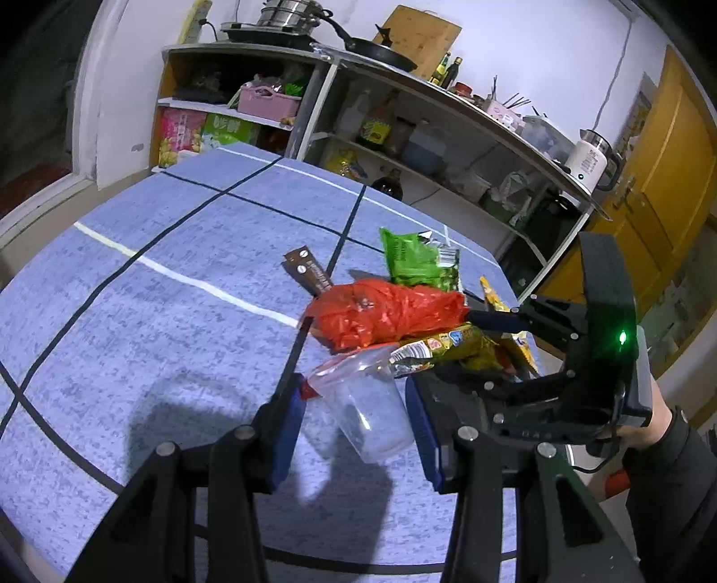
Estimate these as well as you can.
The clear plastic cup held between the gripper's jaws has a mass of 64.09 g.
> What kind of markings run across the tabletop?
Black and white lines run across the speckled tabletop.
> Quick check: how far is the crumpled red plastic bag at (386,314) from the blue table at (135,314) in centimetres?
17.9 cm.
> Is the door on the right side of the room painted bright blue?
No, the door on the right is a yellowish-brown wood color.
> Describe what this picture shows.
A gripper holds a clear plastic cup above a table scattered with wrappers and a plastic bag, while a person's hand holds another black device and kitchen shelves stand behind.
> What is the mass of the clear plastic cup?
The clear plastic cup has a mass of 64.09 g.
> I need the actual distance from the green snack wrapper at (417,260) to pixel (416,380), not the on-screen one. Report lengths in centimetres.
13.3 cm.
